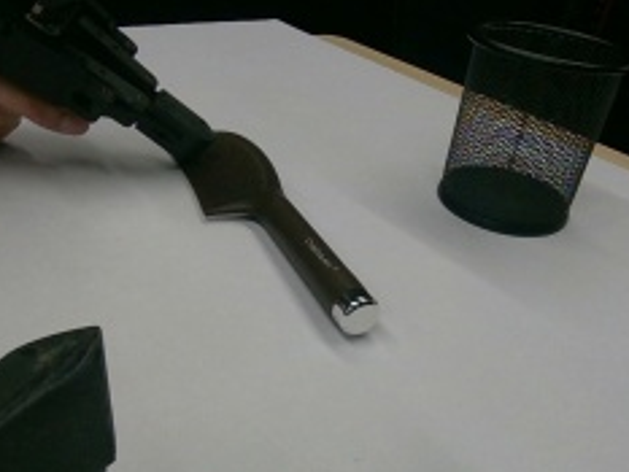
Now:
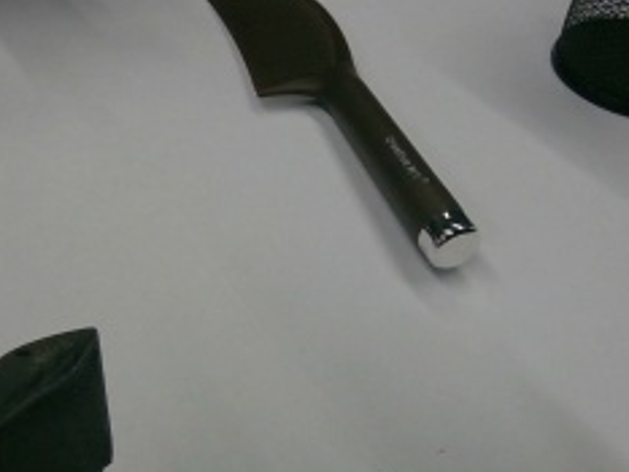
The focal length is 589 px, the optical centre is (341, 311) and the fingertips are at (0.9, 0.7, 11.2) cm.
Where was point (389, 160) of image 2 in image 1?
[307, 255]
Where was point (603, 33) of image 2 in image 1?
[475, 176]
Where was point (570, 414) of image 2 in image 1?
[458, 435]
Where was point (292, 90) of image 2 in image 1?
[233, 209]
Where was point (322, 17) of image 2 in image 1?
[259, 157]
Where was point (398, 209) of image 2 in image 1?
[315, 290]
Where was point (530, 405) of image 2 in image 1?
[425, 429]
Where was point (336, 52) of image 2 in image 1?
[267, 180]
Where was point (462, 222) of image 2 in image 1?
[365, 296]
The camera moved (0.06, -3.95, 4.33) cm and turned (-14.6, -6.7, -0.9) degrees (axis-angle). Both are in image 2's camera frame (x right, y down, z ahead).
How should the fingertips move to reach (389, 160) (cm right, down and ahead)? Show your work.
Match in image 1: (307, 255)
Lens distortion: small
Without the rotation = (307, 255) rotated by (14.6, 6.7, 0.9) degrees = (379, 96)
Parallax in y = 96 - 160 = -64 px
Pixels from centre = 96 - 311 = -215 px
Depth = (focal length * move down - pixels from centre * move ahead) / parallax = (589 * (-3.95) - (-215) * 4.33) / (-64) = (-2326.55 - (-930.95)) / (-64) = -1395.6 / (-64) = 21.8 cm
Right of the camera = (x - centre x) * depth / focal length = (389 - 341) * 21.8 / 589 = 1.8 cm
Down from the camera = (y - centre y) * depth / focal length = (160 - 311) * 21.8 / 589 = -5.6 cm
From the fingertips = (right, down, depth) - fingertips = (1.8, -5.6, 21.8) - (0.9, 0.7, 11.2) = (0.9, -6.3, 10.6) cm
Would closing now pinch that exact spot? no
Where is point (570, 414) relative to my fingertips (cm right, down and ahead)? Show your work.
Match in image 1: (458, 435)
Lens distortion: small
Without the rotation = (458, 435) rotated by (14.6, 6.7, 0.9) degrees = (528, 287)
Parallax in y = 287 - 414 = -127 px
Pixels from centre = 287 - 311 = -24 px
Depth = (focal length * move down - pixels from centre * move ahead) / parallax = (589 * (-3.95) - (-24) * 4.33) / (-127) = (-2326.55 - (-103.92)) / (-127) = -2222.63 / (-127) = 17.5 cm
Right of the camera = (x - centre x) * depth / focal length = (570 - 341) * 17.5 / 589 = 6.8 cm
Down from the camera = (y - centre y) * depth / focal length = (414 - 311) * 17.5 / 589 = 3.1 cm
From the fingertips = (right, down, depth) - fingertips = (6.8, 3.1, 17.5) - (0.9, 0.7, 11.2) = (5.9, 2.4, 6.3) cm
Would closing now pinch that exact spot? no
